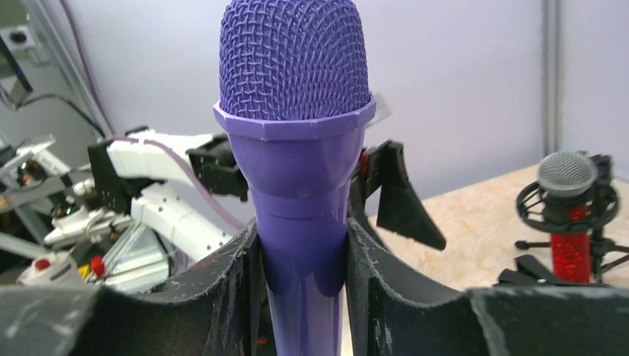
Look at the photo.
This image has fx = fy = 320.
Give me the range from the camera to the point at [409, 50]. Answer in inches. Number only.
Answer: 28.1
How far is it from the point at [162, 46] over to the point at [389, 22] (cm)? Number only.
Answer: 47.7
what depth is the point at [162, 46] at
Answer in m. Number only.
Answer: 0.643
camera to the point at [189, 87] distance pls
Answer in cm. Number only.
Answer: 67.7
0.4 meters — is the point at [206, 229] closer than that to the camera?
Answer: Nope
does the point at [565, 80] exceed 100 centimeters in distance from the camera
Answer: Nope
